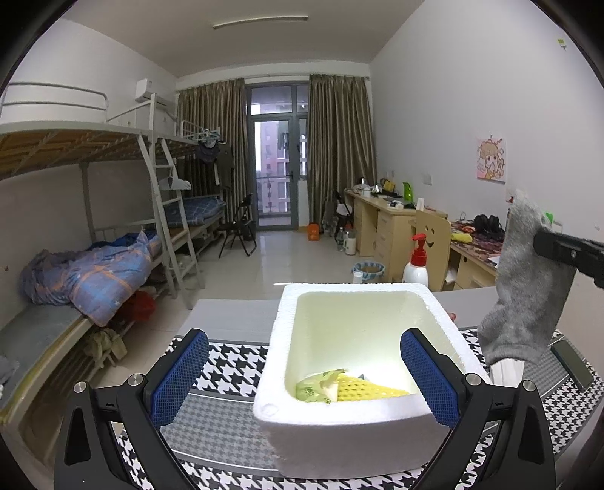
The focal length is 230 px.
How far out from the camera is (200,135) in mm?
2553

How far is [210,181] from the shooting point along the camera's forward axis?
11.393ft

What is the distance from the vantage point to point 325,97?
307.4cm

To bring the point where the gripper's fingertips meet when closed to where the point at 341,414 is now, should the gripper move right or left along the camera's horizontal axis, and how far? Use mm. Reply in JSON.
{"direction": "right", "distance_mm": 23}

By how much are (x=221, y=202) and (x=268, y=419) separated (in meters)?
3.675

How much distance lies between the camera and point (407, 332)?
102mm

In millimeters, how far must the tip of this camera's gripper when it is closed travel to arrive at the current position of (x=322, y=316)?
143

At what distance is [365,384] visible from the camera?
22.8 centimetres

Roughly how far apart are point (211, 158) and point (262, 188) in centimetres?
133.7

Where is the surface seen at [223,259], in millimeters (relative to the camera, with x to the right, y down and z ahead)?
(-1007, -33, 2798)

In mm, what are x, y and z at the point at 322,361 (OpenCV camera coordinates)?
(24, 131, 288)

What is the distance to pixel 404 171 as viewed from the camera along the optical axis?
2.541 m

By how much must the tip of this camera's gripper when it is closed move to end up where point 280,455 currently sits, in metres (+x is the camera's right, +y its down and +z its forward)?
(-0.019, 0.122, 0.010)

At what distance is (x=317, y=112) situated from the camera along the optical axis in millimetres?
3173

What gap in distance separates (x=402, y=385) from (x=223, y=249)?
303.7cm

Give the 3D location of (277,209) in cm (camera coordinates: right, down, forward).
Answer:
(-46.7, -92.7, 396.9)

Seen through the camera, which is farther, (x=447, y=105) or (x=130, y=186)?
(x=130, y=186)

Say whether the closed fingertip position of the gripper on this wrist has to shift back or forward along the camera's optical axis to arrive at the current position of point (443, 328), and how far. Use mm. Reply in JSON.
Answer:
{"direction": "forward", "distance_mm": 55}

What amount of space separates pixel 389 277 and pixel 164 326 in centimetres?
189.9

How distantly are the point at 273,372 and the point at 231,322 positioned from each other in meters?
0.341

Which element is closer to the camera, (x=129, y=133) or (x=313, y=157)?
(x=129, y=133)

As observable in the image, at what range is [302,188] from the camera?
3.772 metres

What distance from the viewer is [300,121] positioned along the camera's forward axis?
340.0 cm

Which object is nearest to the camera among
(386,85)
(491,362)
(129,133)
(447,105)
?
(491,362)

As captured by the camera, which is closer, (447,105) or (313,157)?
(447,105)

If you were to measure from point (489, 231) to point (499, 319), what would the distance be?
1.368 metres

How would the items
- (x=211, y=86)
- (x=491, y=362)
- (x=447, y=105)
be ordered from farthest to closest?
1. (x=211, y=86)
2. (x=447, y=105)
3. (x=491, y=362)
